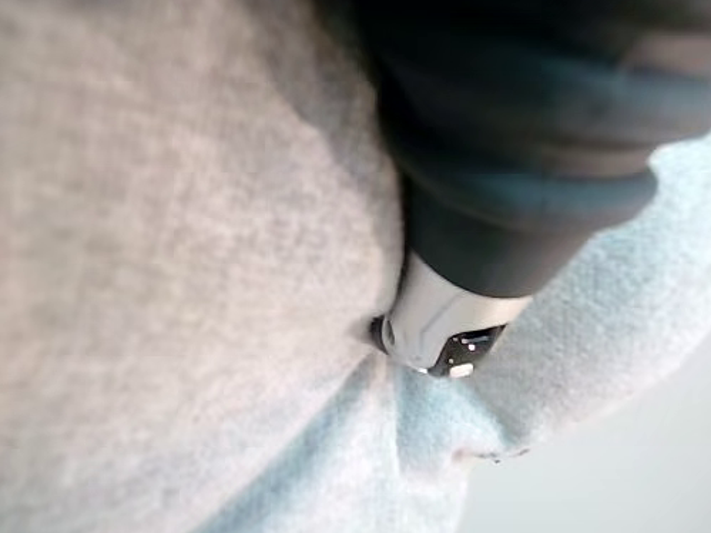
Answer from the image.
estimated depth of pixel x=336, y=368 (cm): 10
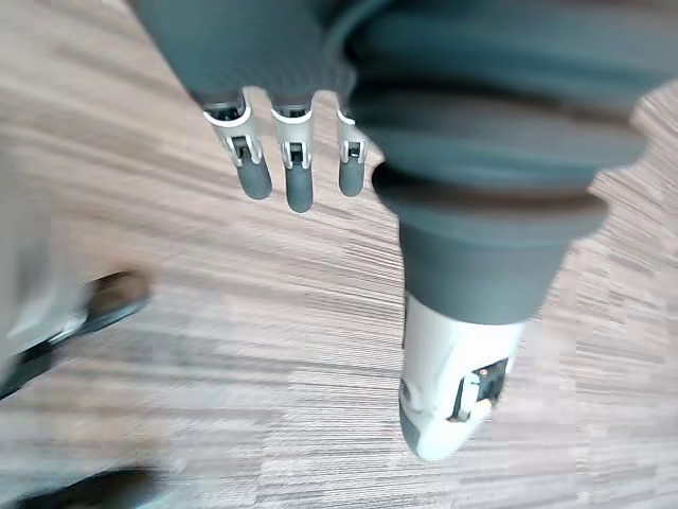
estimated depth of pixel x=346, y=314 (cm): 65
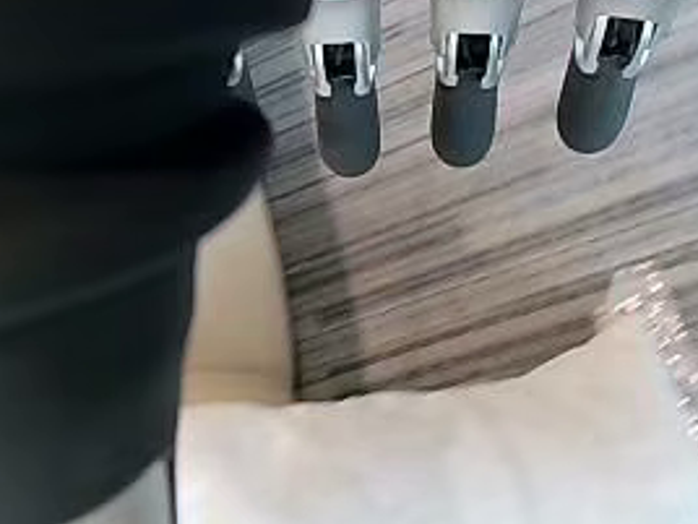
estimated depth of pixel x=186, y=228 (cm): 6
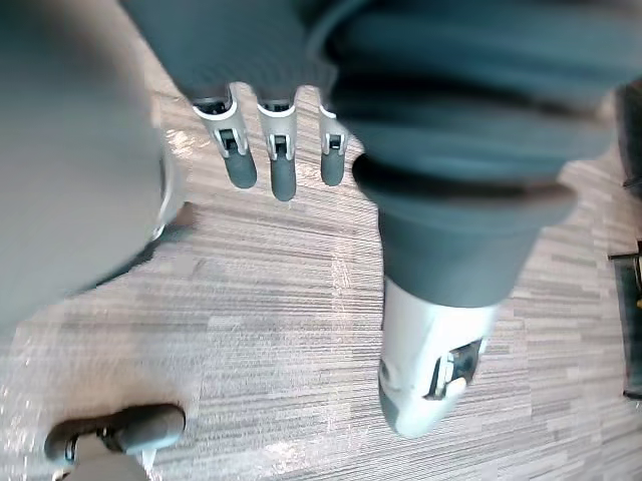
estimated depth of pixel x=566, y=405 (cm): 97
